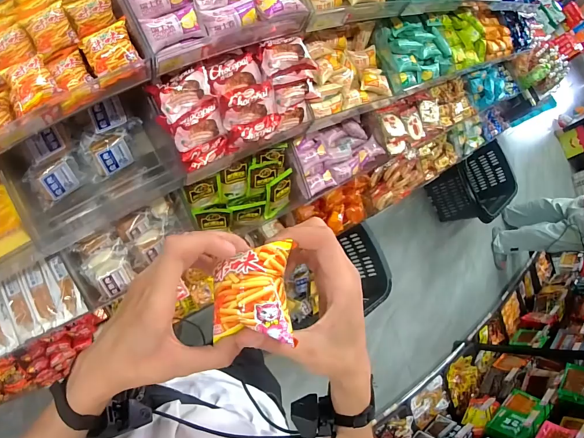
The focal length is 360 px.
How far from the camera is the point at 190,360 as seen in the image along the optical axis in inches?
9.69

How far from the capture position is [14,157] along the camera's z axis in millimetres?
547

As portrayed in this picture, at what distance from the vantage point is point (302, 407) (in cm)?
33.6

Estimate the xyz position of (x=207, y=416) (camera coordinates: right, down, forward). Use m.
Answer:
(-0.100, 0.266, 0.419)

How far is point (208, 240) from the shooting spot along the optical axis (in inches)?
9.51

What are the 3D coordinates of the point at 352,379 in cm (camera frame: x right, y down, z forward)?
(6.5, 14.6, 31.1)

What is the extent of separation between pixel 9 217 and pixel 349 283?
2.097 ft

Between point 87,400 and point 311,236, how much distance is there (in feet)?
0.79

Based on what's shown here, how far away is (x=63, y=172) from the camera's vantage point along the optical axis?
588 mm

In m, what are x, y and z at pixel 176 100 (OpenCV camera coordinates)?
(-0.179, -0.198, 0.542)

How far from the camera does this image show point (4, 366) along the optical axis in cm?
64.7

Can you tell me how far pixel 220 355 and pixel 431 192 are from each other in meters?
2.21

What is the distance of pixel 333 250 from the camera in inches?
11.01

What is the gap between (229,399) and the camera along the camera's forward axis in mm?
505

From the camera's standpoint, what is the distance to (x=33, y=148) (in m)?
0.52

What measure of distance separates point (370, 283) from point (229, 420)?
1.19m
